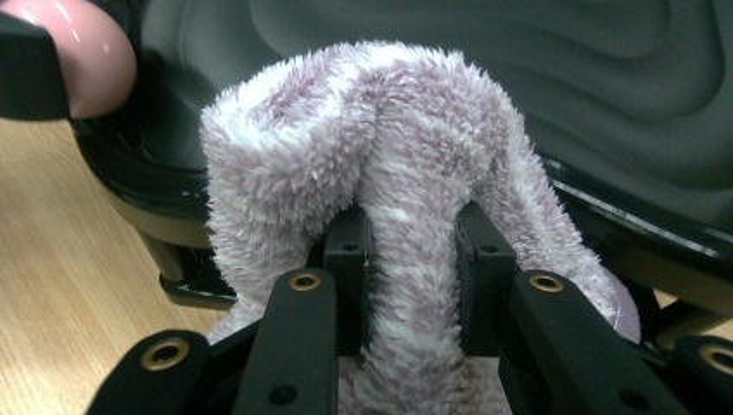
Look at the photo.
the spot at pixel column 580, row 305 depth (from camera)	63 millimeters
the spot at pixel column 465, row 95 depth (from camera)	84 millimeters
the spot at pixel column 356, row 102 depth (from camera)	82 millimeters
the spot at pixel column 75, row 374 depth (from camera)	167 millimeters
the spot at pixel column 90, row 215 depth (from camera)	219 millimeters
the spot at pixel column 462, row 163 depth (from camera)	89 millimeters
